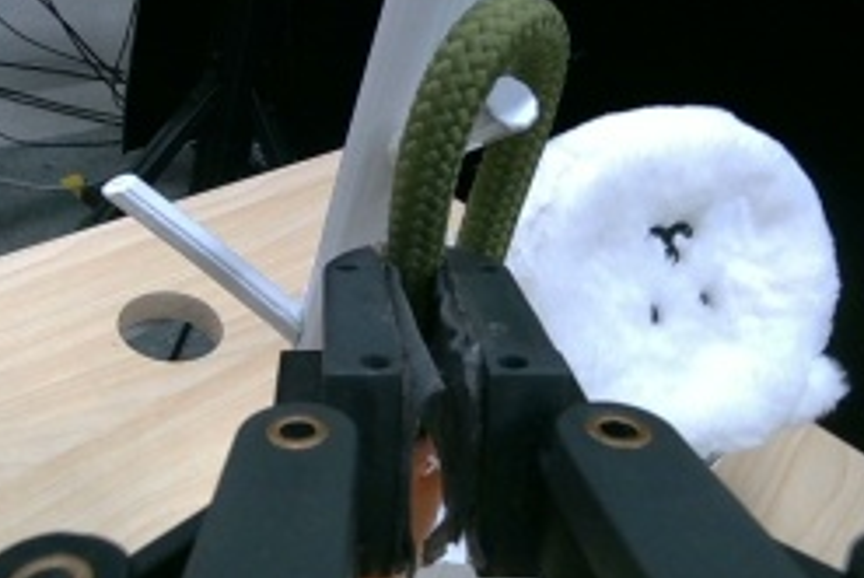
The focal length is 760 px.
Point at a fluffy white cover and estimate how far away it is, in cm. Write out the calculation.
Position in the image: (687, 317)
Edges: (613, 118), (757, 441)
Size in pixels = sqrt((757 - 613)^2 + (441 - 118)^2) = 354 px
Real size ≈ 12.9 cm
Distance from the camera = focal length * real size / size in pixels = 760 * 12.9 / 354 = 27.7 cm
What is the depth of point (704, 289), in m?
0.284
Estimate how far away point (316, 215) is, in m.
0.476
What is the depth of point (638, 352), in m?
0.266
